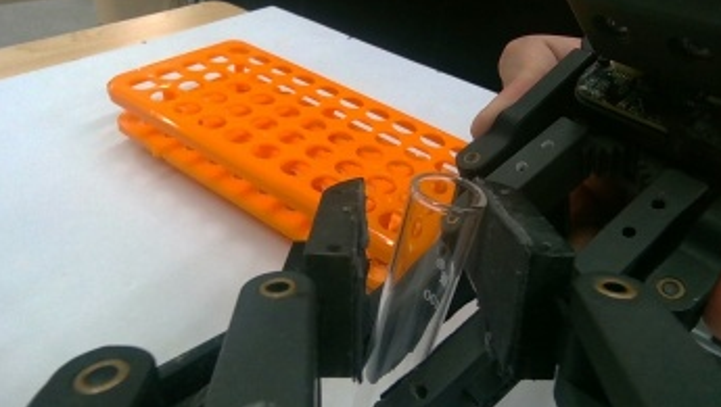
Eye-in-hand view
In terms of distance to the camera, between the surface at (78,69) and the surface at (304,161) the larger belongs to the surface at (78,69).
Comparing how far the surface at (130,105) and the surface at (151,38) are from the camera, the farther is the surface at (151,38).
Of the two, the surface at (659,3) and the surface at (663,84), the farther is the surface at (663,84).
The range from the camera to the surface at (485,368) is 101 mm.
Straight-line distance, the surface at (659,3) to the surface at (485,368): 85 mm.
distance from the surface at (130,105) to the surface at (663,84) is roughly 296 mm
